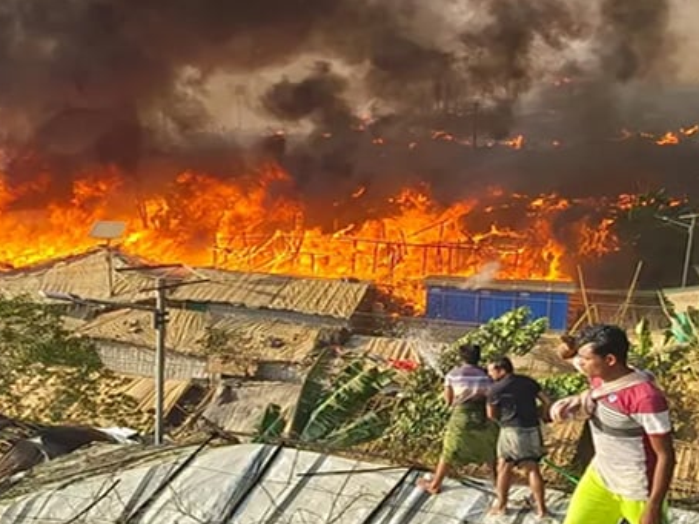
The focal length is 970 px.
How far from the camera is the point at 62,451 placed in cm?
716

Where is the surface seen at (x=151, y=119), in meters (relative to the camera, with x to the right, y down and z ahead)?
(-6.21, -4.48, 30.74)

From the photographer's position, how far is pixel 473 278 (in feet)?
79.0

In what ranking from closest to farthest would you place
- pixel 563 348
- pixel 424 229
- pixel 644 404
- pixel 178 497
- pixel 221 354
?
1. pixel 644 404
2. pixel 563 348
3. pixel 178 497
4. pixel 221 354
5. pixel 424 229

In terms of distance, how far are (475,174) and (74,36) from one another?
1305cm

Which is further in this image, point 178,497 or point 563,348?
point 178,497

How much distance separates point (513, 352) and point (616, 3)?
21.0 meters

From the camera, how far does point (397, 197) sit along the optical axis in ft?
98.0

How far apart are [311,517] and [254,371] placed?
11914 millimetres

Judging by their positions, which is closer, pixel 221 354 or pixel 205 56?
pixel 221 354

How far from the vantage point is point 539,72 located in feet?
103

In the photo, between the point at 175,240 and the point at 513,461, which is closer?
the point at 513,461

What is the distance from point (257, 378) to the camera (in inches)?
667

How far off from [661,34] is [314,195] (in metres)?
12.1

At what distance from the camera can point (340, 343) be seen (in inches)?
718

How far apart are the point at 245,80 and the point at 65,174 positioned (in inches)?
249

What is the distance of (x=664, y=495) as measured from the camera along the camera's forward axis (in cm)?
378

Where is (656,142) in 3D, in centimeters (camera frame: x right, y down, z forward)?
(982, -383, 3081)

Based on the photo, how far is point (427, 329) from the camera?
20.1 m

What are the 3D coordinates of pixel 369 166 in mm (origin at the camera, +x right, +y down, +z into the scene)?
(634, -3004, 30682)

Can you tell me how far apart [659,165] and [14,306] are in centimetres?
2226

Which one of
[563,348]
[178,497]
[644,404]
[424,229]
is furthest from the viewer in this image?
[424,229]

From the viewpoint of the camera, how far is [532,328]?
11.9m
